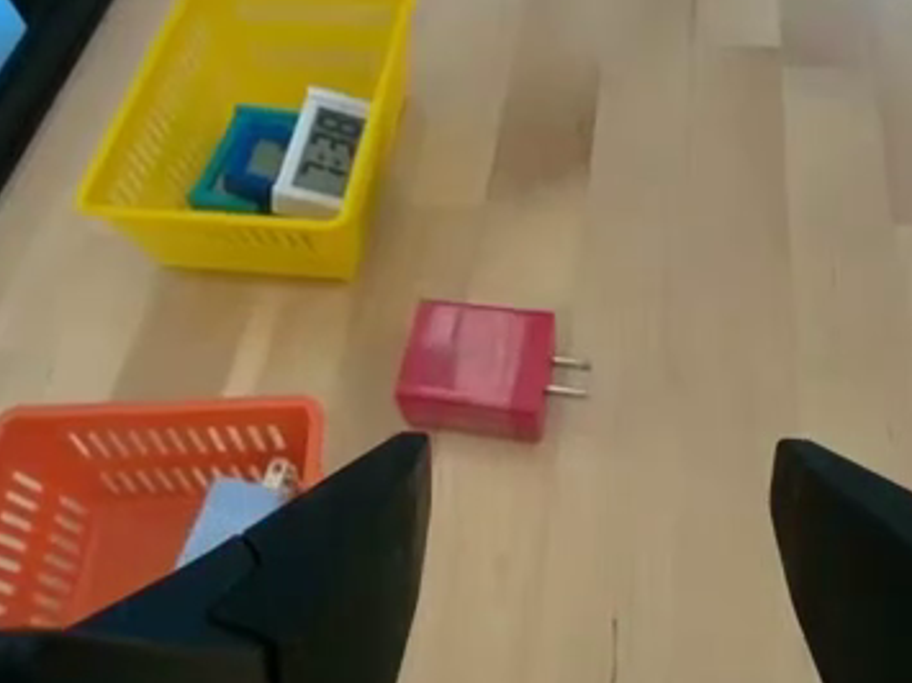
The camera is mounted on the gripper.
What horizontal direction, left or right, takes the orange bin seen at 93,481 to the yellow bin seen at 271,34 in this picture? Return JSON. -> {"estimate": "right"}
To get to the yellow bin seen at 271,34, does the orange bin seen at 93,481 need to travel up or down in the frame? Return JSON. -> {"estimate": "up"}
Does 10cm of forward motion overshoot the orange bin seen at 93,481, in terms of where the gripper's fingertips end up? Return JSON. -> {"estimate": false}
